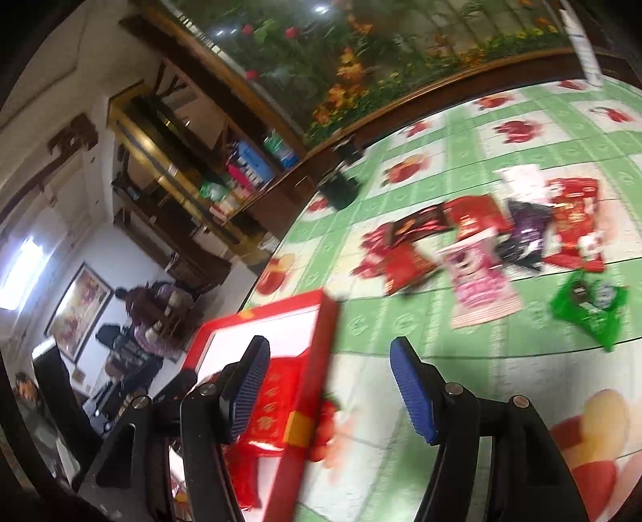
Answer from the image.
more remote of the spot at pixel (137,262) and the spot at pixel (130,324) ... the spot at pixel (137,262)
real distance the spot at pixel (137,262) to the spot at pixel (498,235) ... 526.2 cm
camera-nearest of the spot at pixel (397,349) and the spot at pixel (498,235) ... the spot at pixel (397,349)
